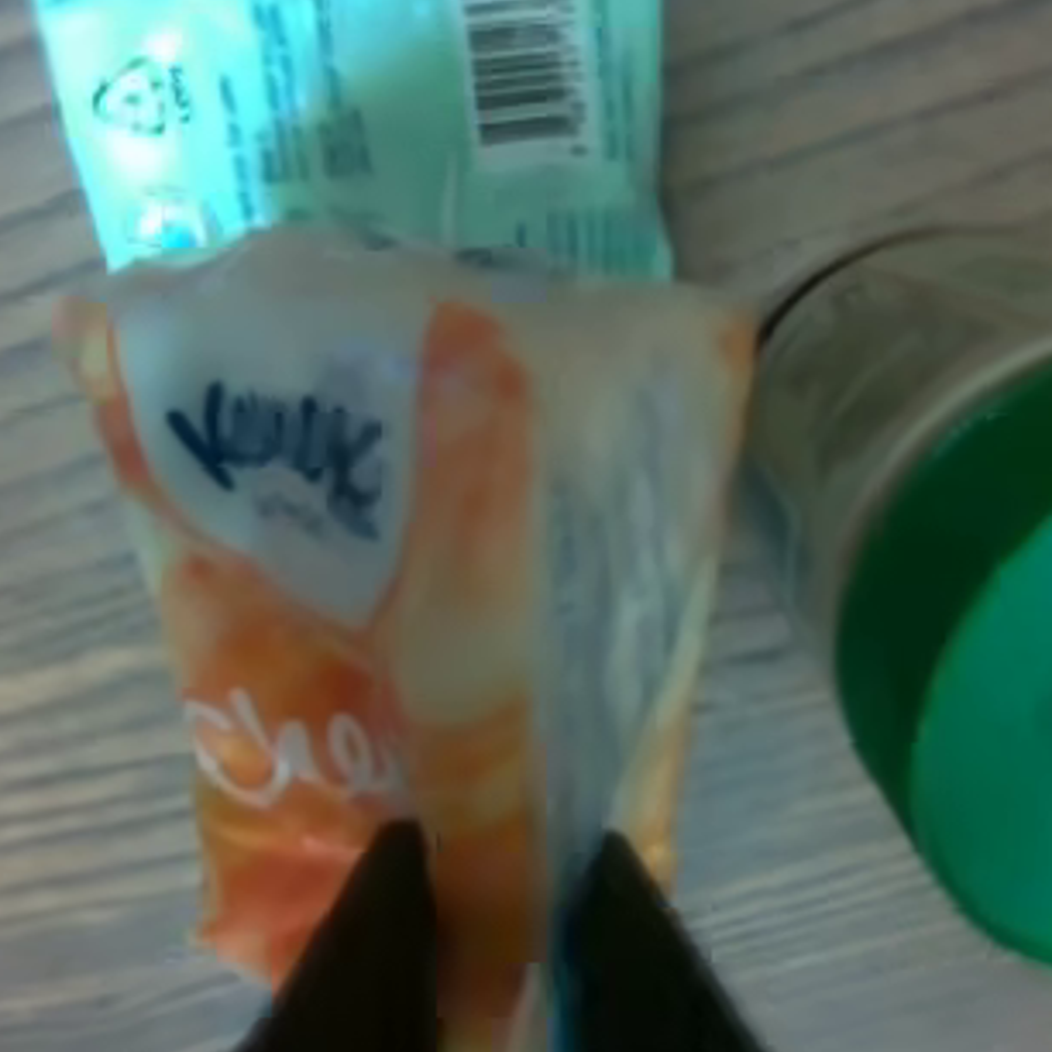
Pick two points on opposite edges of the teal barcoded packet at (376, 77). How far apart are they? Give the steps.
True size ≈ 7.7 cm
Opposite edges: (54, 87), (662, 69)
Size in the image = √((662 − 54)² + (87 − 69)²) = 608 px
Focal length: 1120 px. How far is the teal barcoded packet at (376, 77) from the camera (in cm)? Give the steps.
Distance = focal length × true size / size in the image = 1120 × 7.7 / 608 = 14.2 cm
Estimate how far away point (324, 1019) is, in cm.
6.2
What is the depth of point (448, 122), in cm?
14.0
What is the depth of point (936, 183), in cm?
16.7
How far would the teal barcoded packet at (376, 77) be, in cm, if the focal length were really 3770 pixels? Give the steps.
Distance = focal length × true size / size in the image = 3770 × 7.7 / 608 = 47.7 cm
